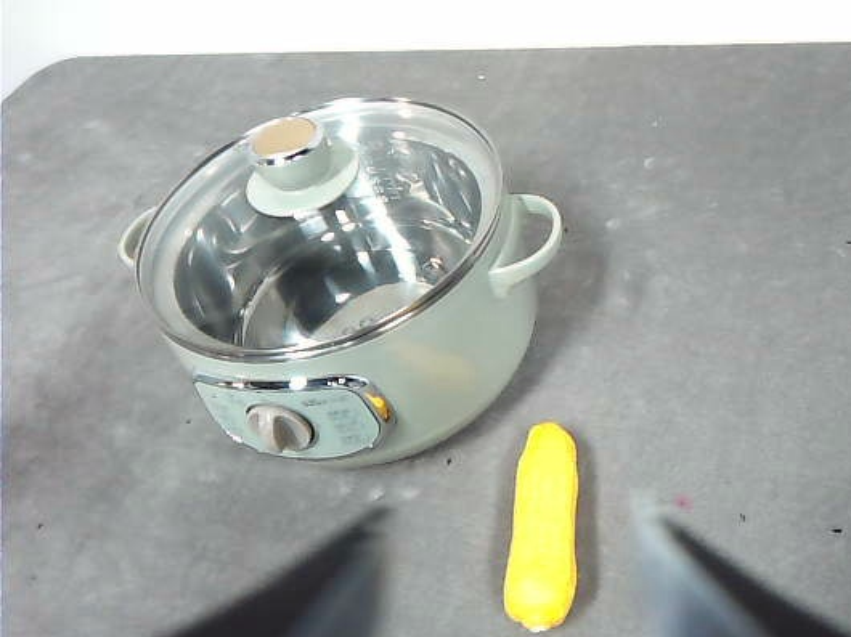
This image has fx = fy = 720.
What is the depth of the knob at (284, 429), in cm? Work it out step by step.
Physical span ≈ 3.8 cm
Opposite edges: (251, 429), (312, 429)
Span in the image = 312 - 251 = 61 px
Depth = focal length * physical span / span in the image = 720 * 3.8 / 61 = 44.9 cm
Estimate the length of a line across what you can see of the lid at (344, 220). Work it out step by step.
Physical span ≈ 23.7 cm
Opposite edges: (139, 286), (499, 172)
Span in the image = sqrt((499 - 139)^2 + (286 - 172)^2) = 378 px
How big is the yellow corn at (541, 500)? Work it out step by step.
Physical span ≈ 12.9 cm
Opposite edges: (539, 629), (543, 424)
Span in the image = sqrt((543 - 539)^2 + (629 - 424)^2) = 205 px
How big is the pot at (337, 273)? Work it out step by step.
Physical span ≈ 21.6 cm
Opposite edges: (193, 379), (503, 188)
Span in the image = sqrt((503 - 193)^2 + (379 - 188)^2) = 364 px
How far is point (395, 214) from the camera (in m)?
0.547
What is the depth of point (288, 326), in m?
0.556
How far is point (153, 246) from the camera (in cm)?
47.9
